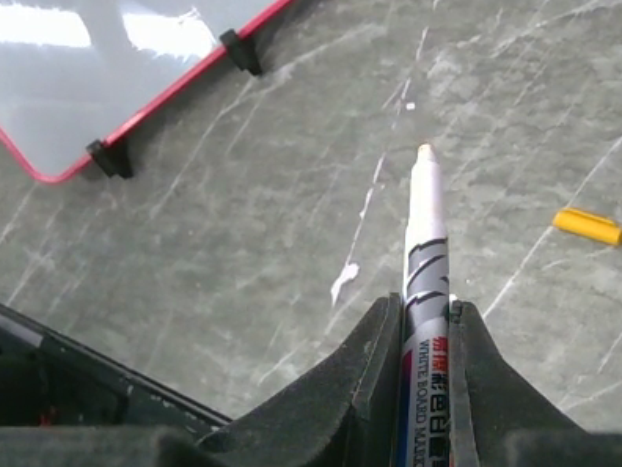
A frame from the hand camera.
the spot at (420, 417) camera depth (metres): 0.116
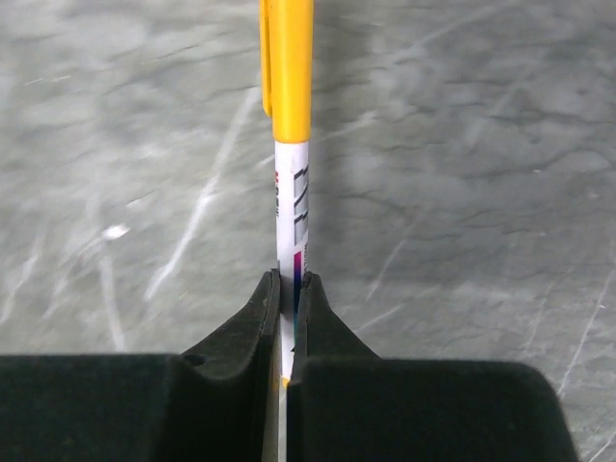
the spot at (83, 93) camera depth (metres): 0.144
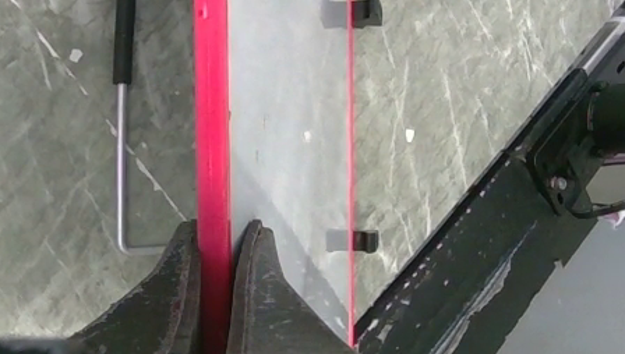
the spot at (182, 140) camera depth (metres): 0.347
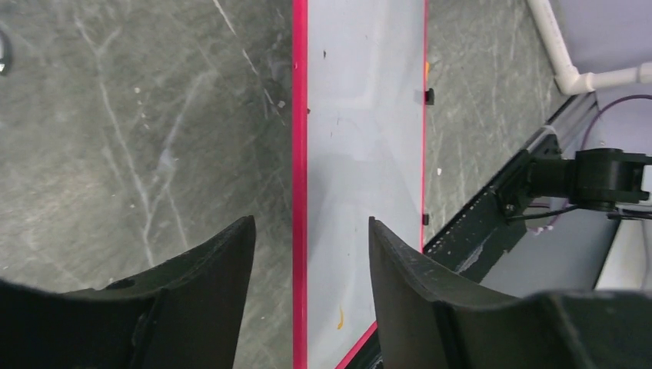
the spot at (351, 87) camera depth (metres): 0.210
